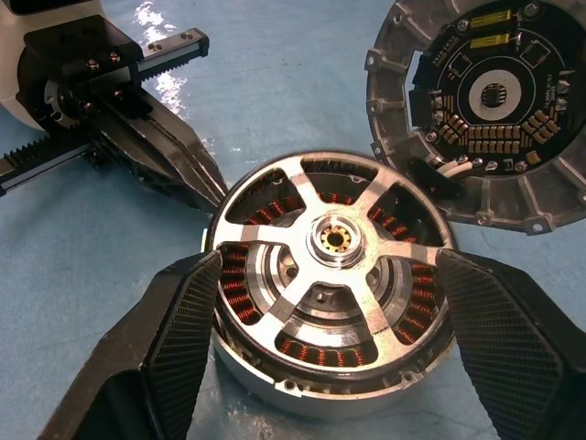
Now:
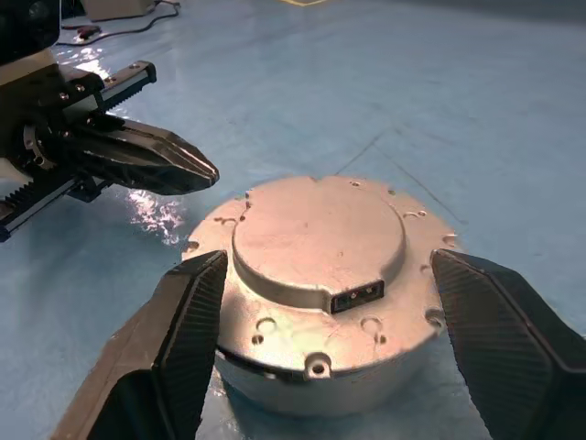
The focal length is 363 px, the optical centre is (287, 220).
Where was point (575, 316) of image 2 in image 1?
hidden
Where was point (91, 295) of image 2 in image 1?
[101, 219]
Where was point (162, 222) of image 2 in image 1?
hidden
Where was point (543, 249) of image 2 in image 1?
[562, 300]
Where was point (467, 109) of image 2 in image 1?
hidden
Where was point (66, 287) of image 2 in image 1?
[79, 204]
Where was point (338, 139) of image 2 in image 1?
hidden
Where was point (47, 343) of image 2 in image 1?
[52, 257]
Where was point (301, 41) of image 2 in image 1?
out of view
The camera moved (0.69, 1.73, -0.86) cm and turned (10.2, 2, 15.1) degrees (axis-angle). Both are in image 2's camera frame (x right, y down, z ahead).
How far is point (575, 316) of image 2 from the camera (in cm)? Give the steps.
Match in image 1: hidden, so can't triangulate
Depth ≈ 13.9 cm
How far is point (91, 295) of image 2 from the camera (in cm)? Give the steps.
Match in image 1: (101, 219)
Lens distortion: small
Without the rotation = (101, 219) rotated by (-10.2, -2, -15.1) degrees = (95, 337)
Disparity in y = 337 - 295 = 42 px
Pixels from centre = 337 - 220 = 117 px
Depth = (focal length × move down - pixels from centre × move ahead) / disparity = (363 × 1.73 - 117 × (-0.86)) / 42 = (627.99 - (-100.62)) / 42 = 728.61 / 42 = 17.3 cm
